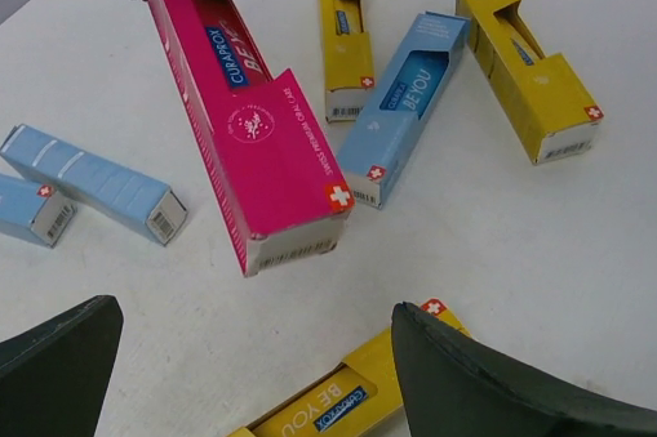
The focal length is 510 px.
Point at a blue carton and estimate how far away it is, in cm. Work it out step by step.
Location: (378, 146)
Endpoints: (374, 89), (427, 118)
Size in the image = √((427 − 374)² + (118 − 89)²) = 60 px
Actual size ≈ 4.3 cm
Distance = focal length × actual size / size in the image = 510 × 4.3 / 60 = 36.5 cm
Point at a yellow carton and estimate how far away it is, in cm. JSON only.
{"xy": [553, 114], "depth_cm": 31.7}
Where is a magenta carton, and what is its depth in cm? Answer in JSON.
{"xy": [283, 196], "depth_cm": 16.2}
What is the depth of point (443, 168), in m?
0.355
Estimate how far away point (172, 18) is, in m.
0.193
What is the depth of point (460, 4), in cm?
39.5
